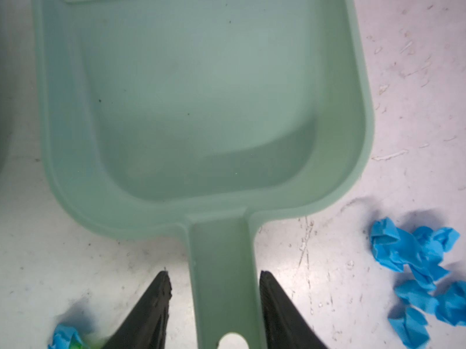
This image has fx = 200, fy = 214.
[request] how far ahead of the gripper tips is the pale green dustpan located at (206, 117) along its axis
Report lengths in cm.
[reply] 4.8 cm
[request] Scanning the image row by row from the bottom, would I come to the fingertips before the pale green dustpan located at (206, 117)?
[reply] yes
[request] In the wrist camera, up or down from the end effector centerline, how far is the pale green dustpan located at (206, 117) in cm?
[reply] up by 6.4 cm
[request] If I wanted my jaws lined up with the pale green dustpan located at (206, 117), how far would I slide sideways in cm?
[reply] left by 0.4 cm
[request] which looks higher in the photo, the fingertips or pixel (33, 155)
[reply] pixel (33, 155)
